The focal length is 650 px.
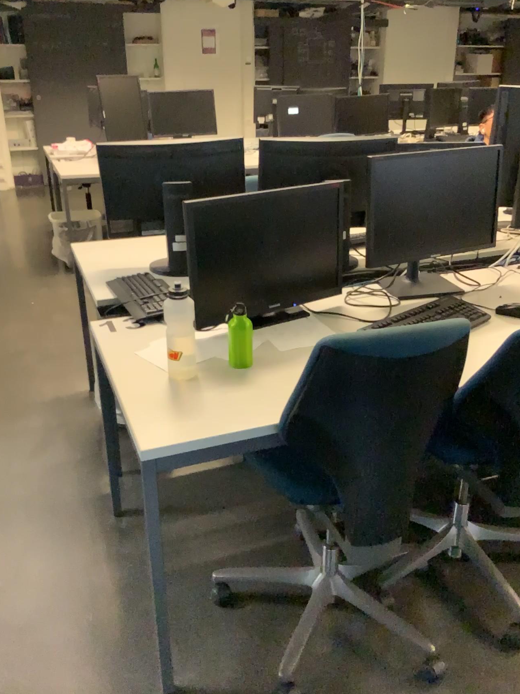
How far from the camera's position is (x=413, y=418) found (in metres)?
1.39

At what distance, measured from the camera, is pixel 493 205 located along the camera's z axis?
232cm

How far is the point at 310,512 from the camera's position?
2.06 metres

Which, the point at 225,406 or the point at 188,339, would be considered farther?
the point at 188,339

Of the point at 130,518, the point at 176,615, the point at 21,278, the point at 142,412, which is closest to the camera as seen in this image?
the point at 142,412

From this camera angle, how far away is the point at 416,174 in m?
2.14

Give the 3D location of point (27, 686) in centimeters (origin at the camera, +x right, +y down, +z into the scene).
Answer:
(-60, 87, 170)

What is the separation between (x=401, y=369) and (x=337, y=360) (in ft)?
0.43

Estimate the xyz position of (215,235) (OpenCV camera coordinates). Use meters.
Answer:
(-0.13, -0.32, 1.87)

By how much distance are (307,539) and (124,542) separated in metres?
0.63

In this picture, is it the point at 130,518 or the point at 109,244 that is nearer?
the point at 130,518

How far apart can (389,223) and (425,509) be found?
100cm

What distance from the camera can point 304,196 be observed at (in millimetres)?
1997

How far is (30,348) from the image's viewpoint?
365cm

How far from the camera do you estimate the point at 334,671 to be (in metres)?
1.72

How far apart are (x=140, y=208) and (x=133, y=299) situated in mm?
479

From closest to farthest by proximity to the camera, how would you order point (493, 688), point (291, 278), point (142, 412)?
point (142, 412), point (493, 688), point (291, 278)

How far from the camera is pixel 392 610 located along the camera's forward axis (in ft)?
6.18

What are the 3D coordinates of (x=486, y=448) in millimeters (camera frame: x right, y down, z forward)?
(606, 271, 1727)

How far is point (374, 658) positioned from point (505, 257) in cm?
161

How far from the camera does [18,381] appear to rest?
327cm

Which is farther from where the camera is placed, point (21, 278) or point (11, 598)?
point (21, 278)

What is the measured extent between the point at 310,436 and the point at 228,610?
2.54 feet
